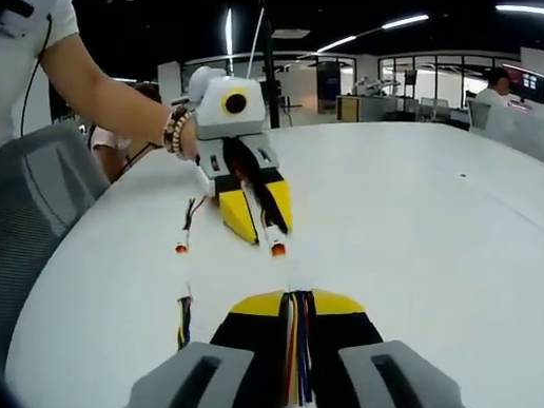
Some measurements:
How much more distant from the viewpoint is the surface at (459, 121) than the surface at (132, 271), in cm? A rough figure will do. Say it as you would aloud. Two hundred seventy-four centimetres.
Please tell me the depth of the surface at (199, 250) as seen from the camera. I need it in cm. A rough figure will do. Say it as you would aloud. Eighteen centimetres.
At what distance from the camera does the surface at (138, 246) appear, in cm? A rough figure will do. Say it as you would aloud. Nineteen centimetres.
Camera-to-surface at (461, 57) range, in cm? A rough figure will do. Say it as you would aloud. Three hundred five centimetres.
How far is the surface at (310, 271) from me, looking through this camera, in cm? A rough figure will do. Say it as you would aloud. Fifteen centimetres.
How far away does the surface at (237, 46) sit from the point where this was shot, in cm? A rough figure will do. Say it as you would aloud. Four hundred eighty-two centimetres.
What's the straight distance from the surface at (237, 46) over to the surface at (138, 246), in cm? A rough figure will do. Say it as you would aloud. Six hundred thirty centimetres.
